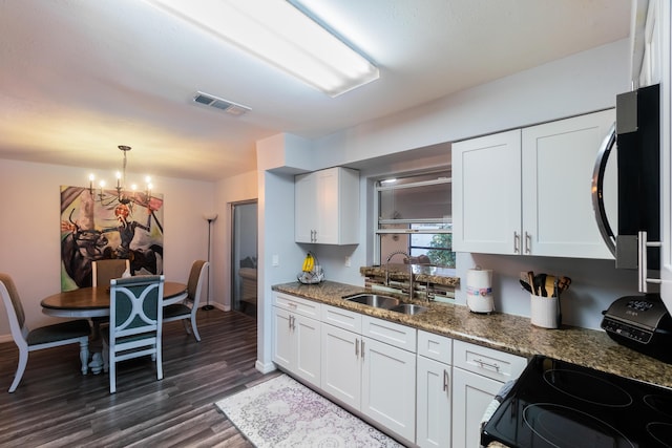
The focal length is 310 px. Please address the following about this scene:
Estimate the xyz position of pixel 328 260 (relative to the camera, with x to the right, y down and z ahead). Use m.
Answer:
(-0.09, 0.42, 3.49)

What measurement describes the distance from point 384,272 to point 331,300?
67cm

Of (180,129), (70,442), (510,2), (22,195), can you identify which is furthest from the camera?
(22,195)

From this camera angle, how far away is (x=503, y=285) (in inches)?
86.6

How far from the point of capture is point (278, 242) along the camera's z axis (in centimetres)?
330

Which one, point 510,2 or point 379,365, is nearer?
point 510,2

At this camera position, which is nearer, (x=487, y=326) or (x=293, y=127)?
(x=487, y=326)

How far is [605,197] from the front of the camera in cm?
156

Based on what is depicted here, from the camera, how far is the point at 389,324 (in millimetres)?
2123

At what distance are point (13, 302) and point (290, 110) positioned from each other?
3.02 meters

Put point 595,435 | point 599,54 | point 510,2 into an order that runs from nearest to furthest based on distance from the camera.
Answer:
point 595,435 → point 510,2 → point 599,54

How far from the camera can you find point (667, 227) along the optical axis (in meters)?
0.61

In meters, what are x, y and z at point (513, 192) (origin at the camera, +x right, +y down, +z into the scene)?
(1.08, -0.19, 1.87)

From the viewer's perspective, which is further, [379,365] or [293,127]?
[293,127]

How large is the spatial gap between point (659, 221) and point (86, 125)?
3.65 m

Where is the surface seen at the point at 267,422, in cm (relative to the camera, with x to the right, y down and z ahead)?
(-52, 151, 233)

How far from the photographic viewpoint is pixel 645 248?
705 millimetres

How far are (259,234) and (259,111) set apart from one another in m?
1.30

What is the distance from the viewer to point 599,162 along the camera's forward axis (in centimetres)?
103

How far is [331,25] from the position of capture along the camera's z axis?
1.46 m

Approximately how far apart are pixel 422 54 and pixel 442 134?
2.23 feet

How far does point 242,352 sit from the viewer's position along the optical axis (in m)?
3.67

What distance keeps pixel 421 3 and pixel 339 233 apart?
1989mm
